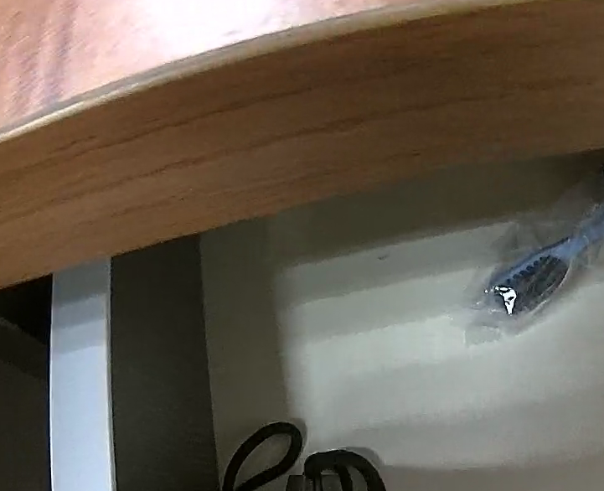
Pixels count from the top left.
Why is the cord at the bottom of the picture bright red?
The cord at the bottom is black, not red.
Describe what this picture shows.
It looks down past a brown wood-grain edge into an open, pale-bottomed drawer holding a looped black cord and a blue and black item in clear plastic wrapping.
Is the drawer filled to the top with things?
No, it's mostly empty.
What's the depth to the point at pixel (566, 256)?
19.1 cm.
